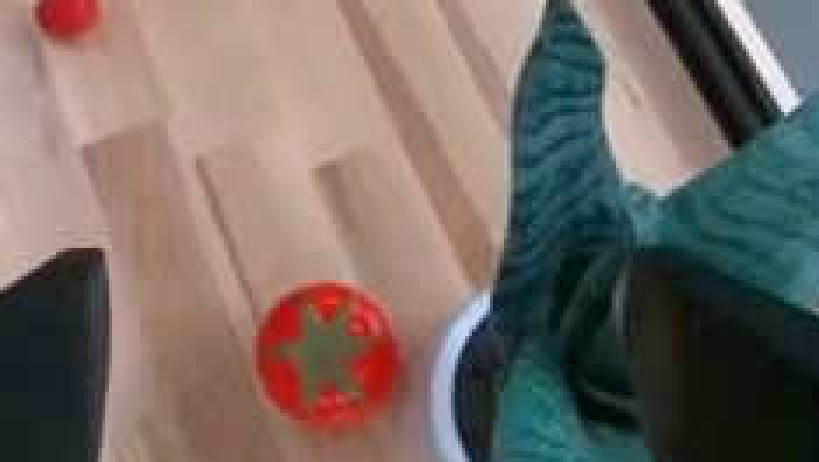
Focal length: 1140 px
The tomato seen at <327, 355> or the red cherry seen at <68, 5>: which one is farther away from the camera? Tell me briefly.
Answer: the red cherry
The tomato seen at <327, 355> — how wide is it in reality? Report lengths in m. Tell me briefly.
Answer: Roughly 0.054 m.
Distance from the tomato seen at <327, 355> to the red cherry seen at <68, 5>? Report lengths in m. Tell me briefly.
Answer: Roughly 0.192 m in a straight line.
